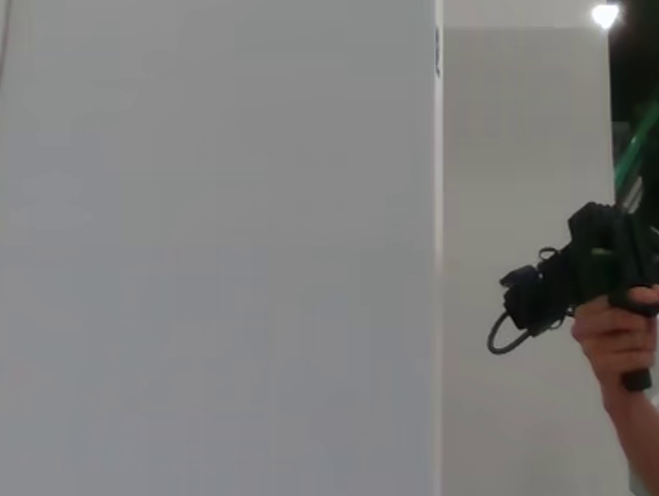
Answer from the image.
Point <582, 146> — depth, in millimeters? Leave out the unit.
1983
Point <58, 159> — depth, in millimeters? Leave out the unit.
923
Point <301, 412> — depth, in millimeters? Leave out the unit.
832
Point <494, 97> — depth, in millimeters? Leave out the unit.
2031
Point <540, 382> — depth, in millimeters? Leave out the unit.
1836
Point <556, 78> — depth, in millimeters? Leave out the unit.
2030
